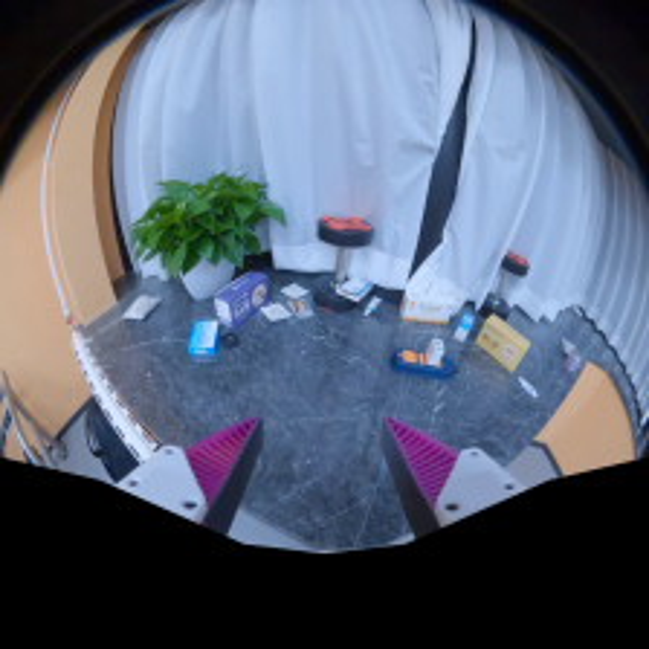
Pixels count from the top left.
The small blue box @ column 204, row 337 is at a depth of 60 centimetres.
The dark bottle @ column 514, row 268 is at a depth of 70 centimetres.
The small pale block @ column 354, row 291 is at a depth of 76 centimetres.
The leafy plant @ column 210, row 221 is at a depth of 54 centimetres.
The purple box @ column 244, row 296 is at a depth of 68 centimetres.
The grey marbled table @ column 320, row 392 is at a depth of 55 centimetres.
